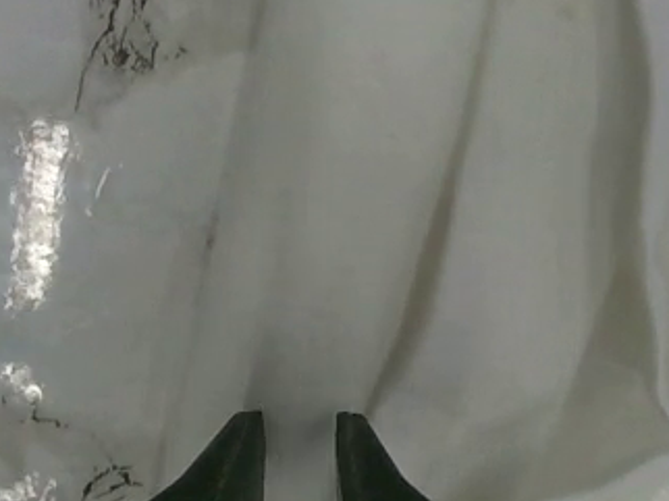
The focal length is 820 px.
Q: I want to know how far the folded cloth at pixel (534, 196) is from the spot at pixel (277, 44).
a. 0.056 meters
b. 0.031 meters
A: a. 0.056 meters
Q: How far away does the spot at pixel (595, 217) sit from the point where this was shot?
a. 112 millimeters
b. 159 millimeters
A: b. 159 millimeters
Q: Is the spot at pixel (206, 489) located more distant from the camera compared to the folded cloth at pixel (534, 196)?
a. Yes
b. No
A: b. No
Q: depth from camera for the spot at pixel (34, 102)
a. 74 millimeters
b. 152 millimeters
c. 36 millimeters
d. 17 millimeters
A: b. 152 millimeters
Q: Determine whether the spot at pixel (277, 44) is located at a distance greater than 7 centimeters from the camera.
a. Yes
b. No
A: a. Yes
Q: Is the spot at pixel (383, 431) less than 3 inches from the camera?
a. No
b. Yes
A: a. No
